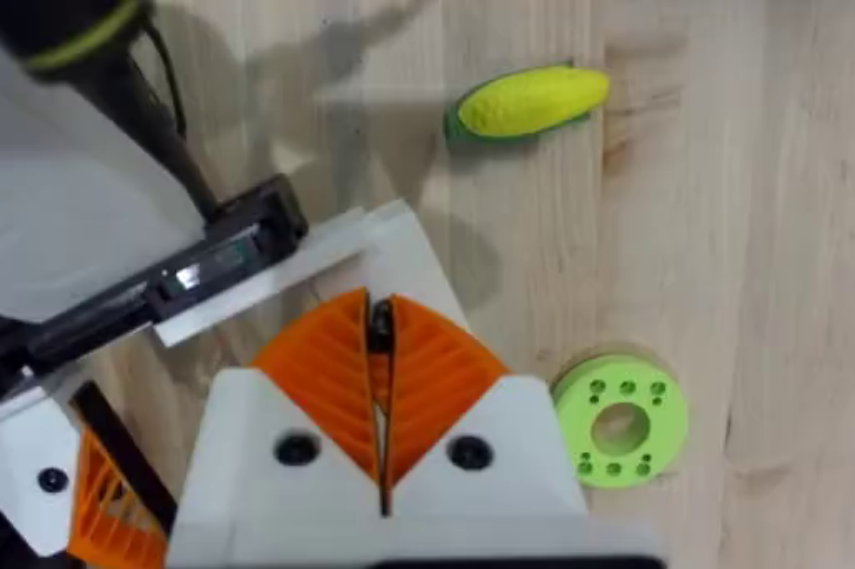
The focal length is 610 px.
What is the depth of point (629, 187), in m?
0.372
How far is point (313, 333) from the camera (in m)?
0.172
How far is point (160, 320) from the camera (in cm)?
18.4
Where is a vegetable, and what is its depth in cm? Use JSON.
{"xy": [529, 100], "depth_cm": 33.5}
